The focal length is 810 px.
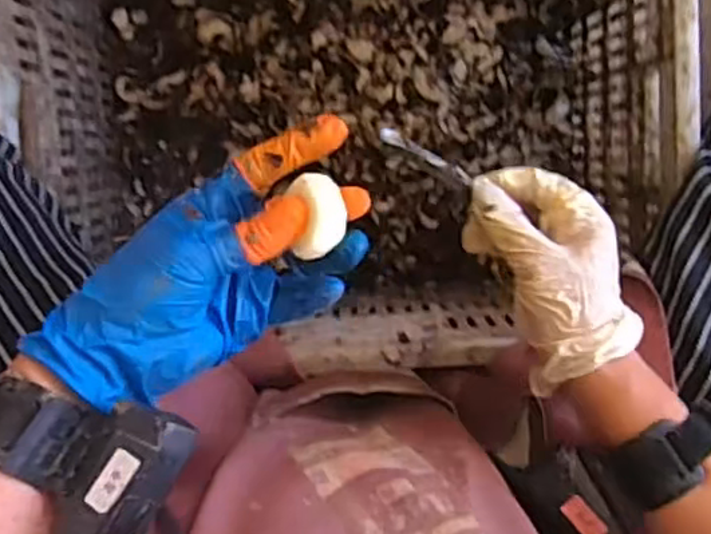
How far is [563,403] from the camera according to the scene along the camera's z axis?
46.6 centimetres

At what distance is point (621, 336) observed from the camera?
40.8cm

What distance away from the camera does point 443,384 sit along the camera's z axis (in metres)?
0.548

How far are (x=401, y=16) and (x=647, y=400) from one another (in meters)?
0.422

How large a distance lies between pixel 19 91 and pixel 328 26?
268mm

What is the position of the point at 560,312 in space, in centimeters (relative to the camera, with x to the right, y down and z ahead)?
(10.7, 2.3, 40.7)

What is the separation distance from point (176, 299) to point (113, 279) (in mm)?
28

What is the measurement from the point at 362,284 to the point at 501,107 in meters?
0.214

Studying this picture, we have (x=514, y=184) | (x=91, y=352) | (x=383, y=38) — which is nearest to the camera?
(x=91, y=352)

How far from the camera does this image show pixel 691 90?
52.7cm

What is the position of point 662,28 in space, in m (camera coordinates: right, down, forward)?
(0.218, -0.169, 0.541)

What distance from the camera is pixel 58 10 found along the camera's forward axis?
64.2 cm

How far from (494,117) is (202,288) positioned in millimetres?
442

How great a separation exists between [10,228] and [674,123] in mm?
427

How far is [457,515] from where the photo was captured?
394 millimetres

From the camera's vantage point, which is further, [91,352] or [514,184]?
[514,184]

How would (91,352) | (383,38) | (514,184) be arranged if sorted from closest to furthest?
1. (91,352)
2. (514,184)
3. (383,38)

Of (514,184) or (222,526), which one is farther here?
(514,184)

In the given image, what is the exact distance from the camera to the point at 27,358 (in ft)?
1.213

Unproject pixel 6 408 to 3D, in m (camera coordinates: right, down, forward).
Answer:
(-0.140, 0.057, 0.353)

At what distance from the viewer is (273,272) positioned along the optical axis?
404 mm

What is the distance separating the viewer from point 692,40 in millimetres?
522
